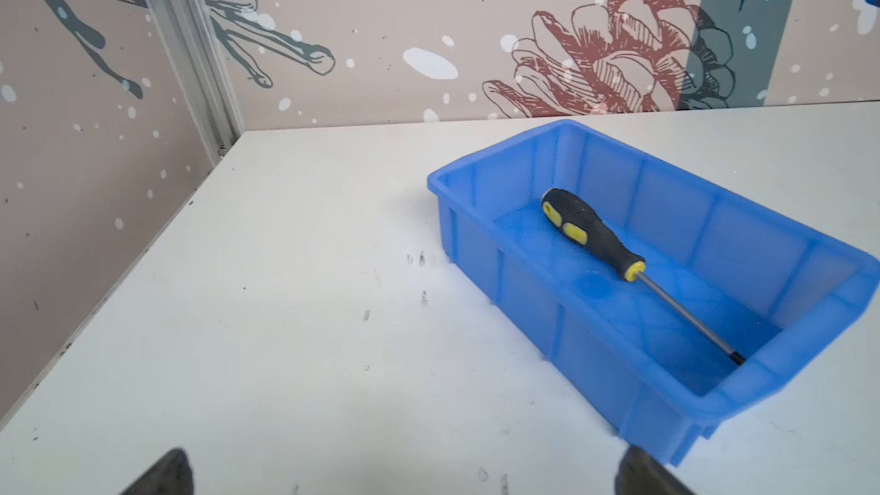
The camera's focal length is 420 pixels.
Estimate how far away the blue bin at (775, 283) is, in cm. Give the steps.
True size ≈ 20.6 cm
Edges: (537, 127), (784, 385)
Size in the image = √((784 − 537)² + (385 − 127)²) = 357 px
Distance from the camera = focal length × true size ÷ size in the image = 420 × 20.6 ÷ 357 = 24.2 cm
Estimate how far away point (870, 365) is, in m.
0.218
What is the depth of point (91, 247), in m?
0.380
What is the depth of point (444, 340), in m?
0.258
